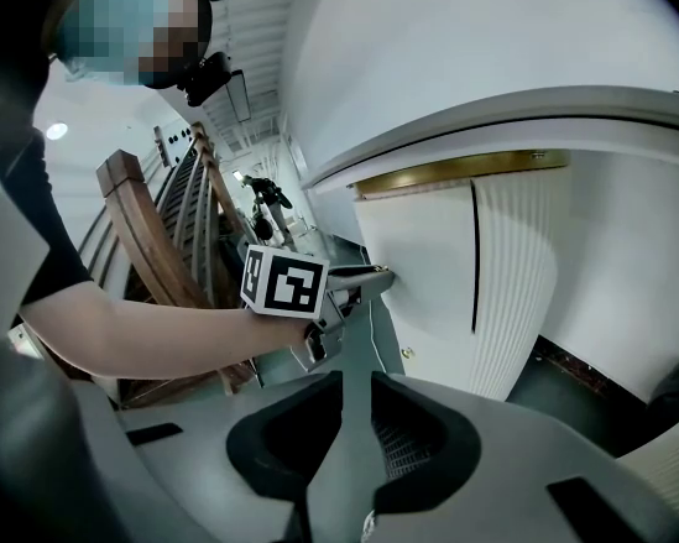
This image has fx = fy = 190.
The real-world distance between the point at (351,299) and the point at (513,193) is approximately 8.6 inches.
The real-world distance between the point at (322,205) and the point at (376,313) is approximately 89.1 inches.
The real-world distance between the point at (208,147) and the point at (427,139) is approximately 124.9 inches.
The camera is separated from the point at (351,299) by 9.1 inches.
